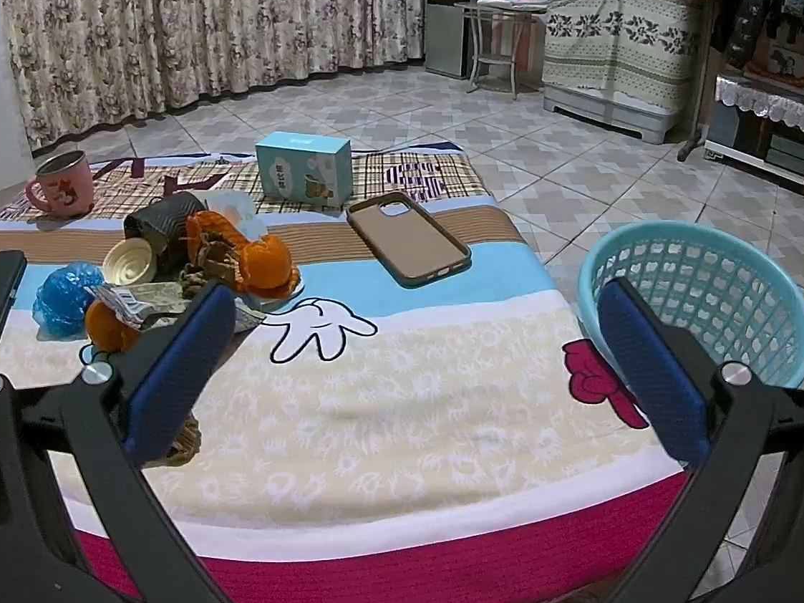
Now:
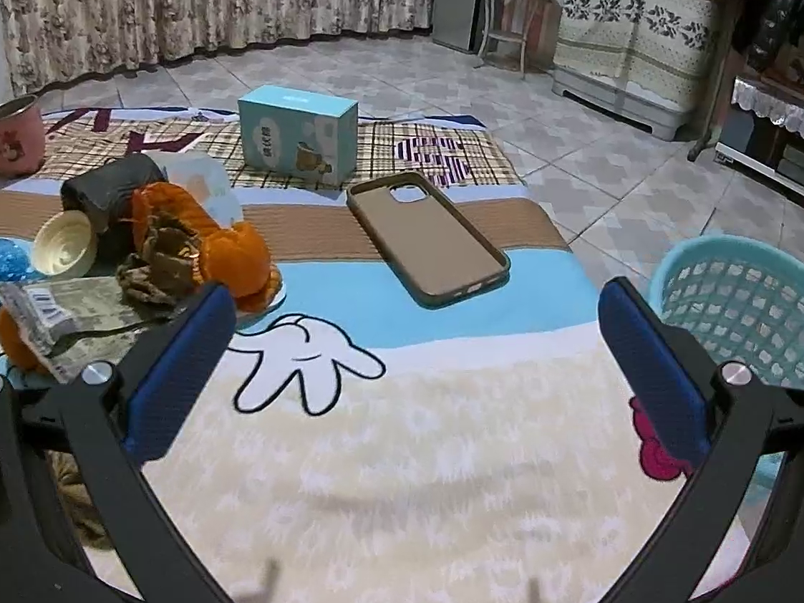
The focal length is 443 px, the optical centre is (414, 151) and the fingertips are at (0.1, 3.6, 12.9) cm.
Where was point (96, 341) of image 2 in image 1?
[171, 319]
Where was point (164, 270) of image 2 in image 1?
[213, 273]
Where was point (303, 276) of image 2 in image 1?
[315, 272]
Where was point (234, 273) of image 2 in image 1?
[266, 271]
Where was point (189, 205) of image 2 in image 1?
[226, 228]
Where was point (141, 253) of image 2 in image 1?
[196, 262]
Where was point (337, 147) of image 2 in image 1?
[336, 177]
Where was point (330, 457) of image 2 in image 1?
[339, 386]
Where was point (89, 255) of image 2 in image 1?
[151, 269]
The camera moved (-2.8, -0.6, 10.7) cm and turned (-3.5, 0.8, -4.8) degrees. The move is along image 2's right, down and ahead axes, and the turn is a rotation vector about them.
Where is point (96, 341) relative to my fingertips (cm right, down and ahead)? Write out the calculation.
Match in image 1: (171, 319)
Lens distortion: too large to triangulate
Depth ≈ 16.6 cm
Right of the camera ≈ -16.2 cm
Down from the camera ≈ 9.7 cm
From the fingertips = (right, down, depth) - fingertips = (-16.2, 9.7, 16.6) - (0.1, 3.6, 12.9) = (-16.3, 6.1, 3.7) cm
Is that point where the fingertips would close? no
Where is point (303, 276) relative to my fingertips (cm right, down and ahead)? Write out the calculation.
Match in image 1: (315, 272)
Lens distortion: small
Corrected for the turn = (315, 272) rotated by (3.5, -0.8, 4.8) degrees = (301, 235)
Disparity in y = 235 - 276 = -41 px
Pixels from centre = 235 - 151 = 84 px
Depth = (focal length · move down - pixels from centre · move ahead) / disparity = (443 · (-0.6) - 84 · 10.7) / (-41) = (-265.8 - 898.8) / (-41) = -1164.6 / (-41) = 28.4 cm
Right of the camera ≈ -7.4 cm
Down from the camera ≈ 8.4 cm
From the fingertips = (right, down, depth) - fingertips = (-7.4, 8.4, 28.4) - (0.1, 3.6, 12.9) = (-7.5, 4.8, 15.5) cm
Is that point where the fingertips would close? no
